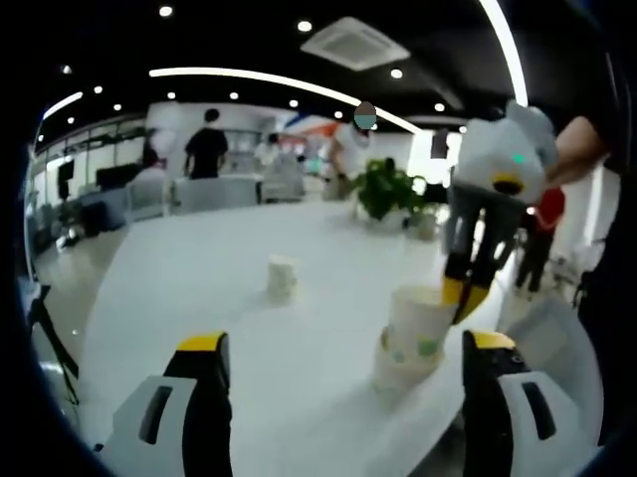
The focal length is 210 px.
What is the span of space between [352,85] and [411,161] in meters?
2.885

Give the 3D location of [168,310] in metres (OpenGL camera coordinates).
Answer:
(-0.332, -0.127, -0.296)

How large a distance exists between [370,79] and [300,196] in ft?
9.797

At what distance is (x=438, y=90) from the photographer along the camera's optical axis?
9.746 ft

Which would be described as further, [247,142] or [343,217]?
[247,142]

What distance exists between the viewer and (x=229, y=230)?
744mm

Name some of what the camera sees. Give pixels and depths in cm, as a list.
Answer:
- lone cup (282, 277): 37.9 cm
- table (179, 288): 36.6 cm

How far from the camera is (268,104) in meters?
4.219

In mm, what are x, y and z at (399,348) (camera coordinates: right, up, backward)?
(57, -98, -179)

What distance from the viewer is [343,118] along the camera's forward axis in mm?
5490

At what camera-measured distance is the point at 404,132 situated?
5.560 metres

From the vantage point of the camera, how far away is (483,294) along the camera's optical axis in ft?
0.539

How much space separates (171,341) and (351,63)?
3.128m

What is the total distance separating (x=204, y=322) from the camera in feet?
0.986

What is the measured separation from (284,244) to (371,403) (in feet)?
1.785

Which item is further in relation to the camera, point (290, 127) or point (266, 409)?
point (290, 127)

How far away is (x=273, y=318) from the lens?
351mm

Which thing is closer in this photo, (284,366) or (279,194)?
(284,366)
